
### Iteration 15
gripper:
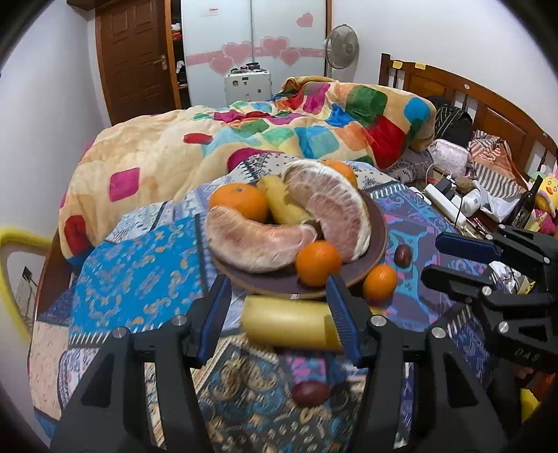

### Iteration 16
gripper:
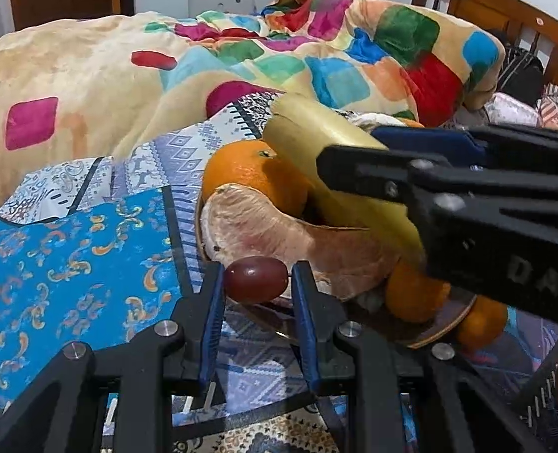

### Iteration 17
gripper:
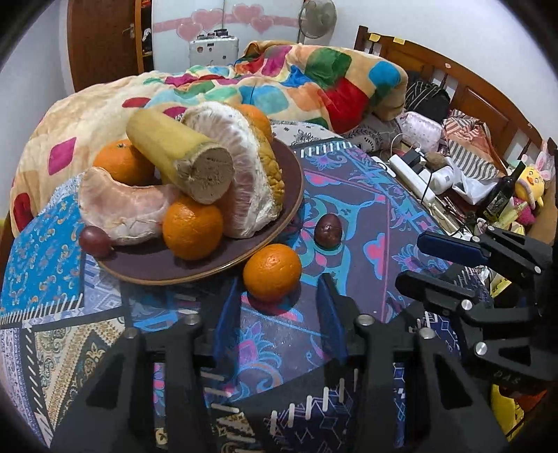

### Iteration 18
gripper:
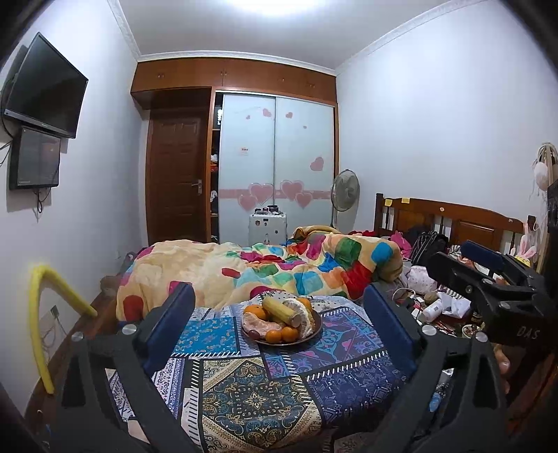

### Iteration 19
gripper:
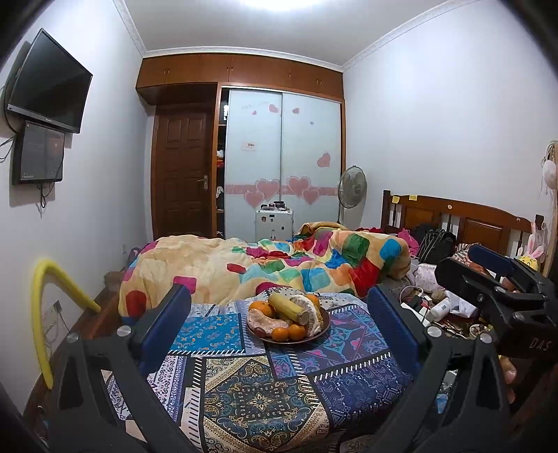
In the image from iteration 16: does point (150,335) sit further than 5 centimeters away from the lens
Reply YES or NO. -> YES
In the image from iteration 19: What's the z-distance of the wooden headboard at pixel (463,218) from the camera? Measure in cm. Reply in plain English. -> Approximately 102.4 centimeters.
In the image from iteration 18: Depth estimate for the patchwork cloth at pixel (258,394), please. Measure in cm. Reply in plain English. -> Roughly 27.2 centimeters.
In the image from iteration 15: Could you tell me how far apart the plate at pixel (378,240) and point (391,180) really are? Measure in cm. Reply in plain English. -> Roughly 16.3 centimeters in a straight line.
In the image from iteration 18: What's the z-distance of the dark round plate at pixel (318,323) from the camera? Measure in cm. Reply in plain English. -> It's 47.2 centimeters away.
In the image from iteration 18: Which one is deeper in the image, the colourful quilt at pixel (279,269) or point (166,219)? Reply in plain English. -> Probably point (166,219).
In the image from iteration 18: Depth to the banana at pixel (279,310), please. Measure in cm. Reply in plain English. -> It's roughly 44.6 centimeters from the lens.
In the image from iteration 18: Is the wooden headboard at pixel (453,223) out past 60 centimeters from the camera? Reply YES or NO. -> YES
